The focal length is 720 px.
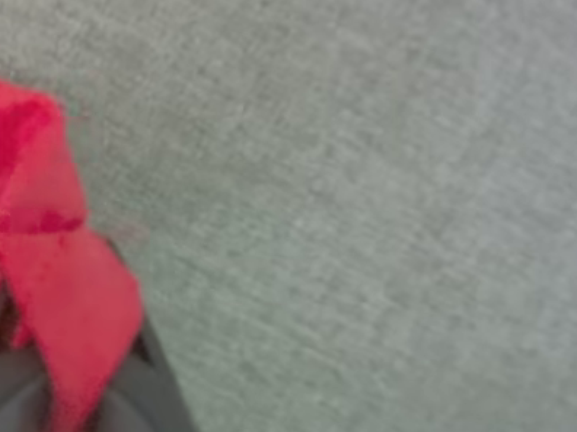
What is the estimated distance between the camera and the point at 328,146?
0.417 feet

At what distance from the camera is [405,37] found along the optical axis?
13.2cm

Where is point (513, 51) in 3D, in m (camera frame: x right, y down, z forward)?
(0.037, -0.029, 0.141)

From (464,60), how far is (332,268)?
0.04 metres

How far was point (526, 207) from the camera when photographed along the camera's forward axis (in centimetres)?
14.3

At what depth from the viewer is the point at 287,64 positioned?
0.404 feet

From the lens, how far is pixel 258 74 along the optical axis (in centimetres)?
12.1

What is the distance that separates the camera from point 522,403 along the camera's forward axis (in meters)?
0.15

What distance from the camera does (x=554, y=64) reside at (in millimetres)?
144

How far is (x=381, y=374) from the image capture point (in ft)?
0.44

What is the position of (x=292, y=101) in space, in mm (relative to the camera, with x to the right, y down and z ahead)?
(0, -19, 124)

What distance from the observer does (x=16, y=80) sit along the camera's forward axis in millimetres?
104

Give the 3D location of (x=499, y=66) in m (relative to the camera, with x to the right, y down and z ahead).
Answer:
(0.034, -0.026, 0.139)
